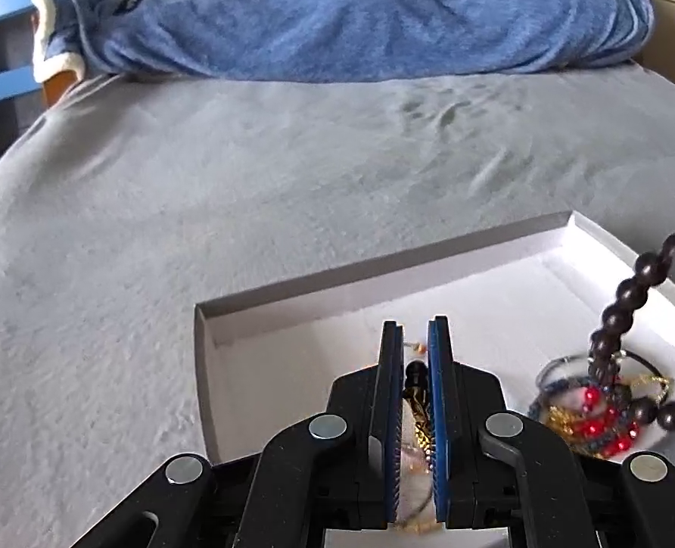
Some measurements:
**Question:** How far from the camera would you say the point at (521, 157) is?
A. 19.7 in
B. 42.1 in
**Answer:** A.

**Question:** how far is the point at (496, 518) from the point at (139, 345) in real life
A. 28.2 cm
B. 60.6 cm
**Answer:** A.

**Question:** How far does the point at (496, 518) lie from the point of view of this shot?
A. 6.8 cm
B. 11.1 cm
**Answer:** A.

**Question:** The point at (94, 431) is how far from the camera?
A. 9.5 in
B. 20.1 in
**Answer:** A.

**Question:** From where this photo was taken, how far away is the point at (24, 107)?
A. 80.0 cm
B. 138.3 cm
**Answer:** B.

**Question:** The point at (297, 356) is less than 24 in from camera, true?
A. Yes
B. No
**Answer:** A.

